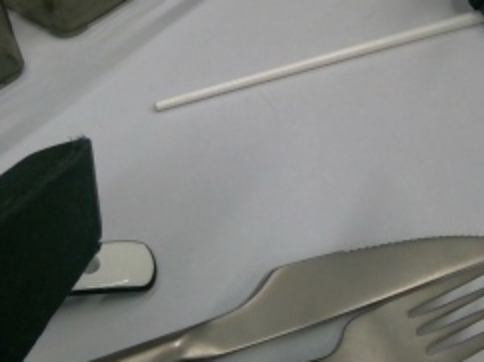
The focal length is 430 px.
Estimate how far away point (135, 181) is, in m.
0.17
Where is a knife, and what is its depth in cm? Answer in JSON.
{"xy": [331, 285], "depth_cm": 14.5}
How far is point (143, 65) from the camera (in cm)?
21.2
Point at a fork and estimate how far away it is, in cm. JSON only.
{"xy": [399, 335], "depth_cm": 13.7}
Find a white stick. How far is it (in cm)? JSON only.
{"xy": [465, 21], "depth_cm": 27.1}
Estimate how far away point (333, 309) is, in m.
0.14
